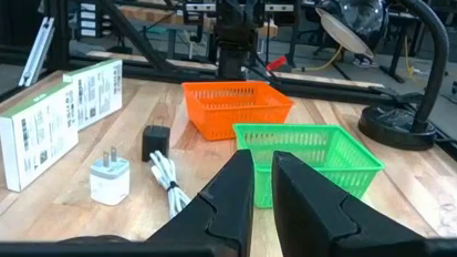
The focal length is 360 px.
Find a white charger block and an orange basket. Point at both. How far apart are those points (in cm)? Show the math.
White charger block: pixel (110, 182), depth ≈ 36.2 cm
Orange basket: pixel (220, 111), depth ≈ 51.9 cm
Gap across the image ≈ 12.7 cm
Depth gap = 51.9 - 36.2 = 15.7 cm
Total distance = √(gap across the image² + depth gap²) = √(12.7² + 15.7²) = 20.2 cm
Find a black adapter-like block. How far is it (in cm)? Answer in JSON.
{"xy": [156, 133], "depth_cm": 45.5}
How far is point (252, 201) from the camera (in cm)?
8.4
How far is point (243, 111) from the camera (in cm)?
53.3
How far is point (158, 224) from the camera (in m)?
0.355
